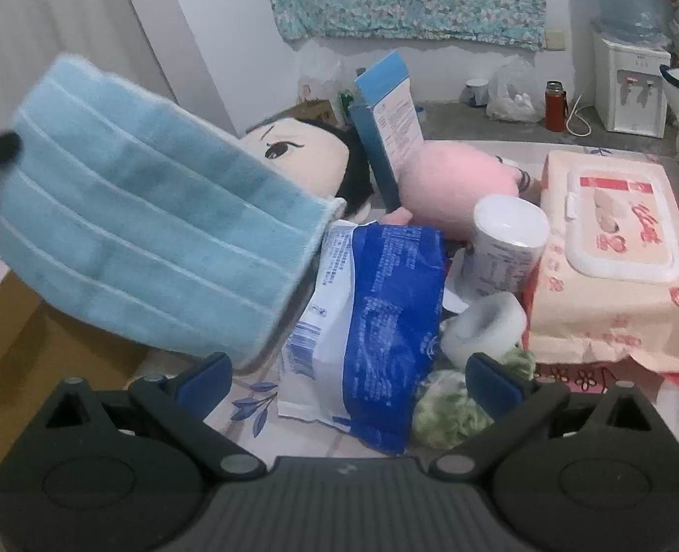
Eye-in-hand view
**Question:** closer to camera: the worktop at pixel (x=253, y=412) or the blue packet at pixel (x=381, y=328)?
**Answer:** the blue packet

**Question:** Is point (x=586, y=182) or point (x=206, y=73) the nearer one?
**Answer:** point (x=586, y=182)

**Question:** I'd like the distance from the camera to point (x=564, y=264). I need it in m.
**Answer:** ~0.186 m

**Question:** Can you tell how far point (x=161, y=72) is from the camera (m)?
**Answer:** ~1.334 m

**Question:** At what distance from the camera does point (x=397, y=2) appear (m)?
**Answer:** ~1.249 m

**Question:** Depth of point (x=250, y=53) from the viewer (m)?
**Answer:** ~1.418 m

